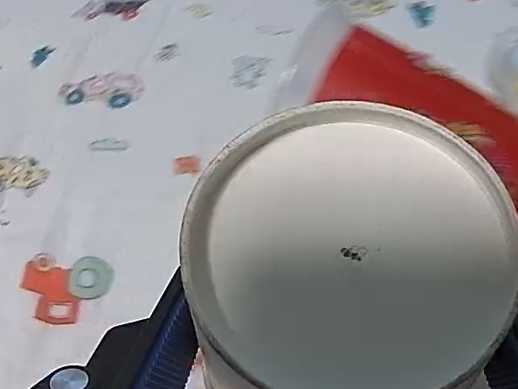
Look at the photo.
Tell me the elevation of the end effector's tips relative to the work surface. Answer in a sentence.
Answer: To bring its tips level with the work surface, the hand must descend 0.082 meters.
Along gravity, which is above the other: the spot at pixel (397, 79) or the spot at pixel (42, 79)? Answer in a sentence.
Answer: The one that's higher is the spot at pixel (397, 79).
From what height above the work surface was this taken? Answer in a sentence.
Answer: The lens's height over the work surface is 0.202 meters.
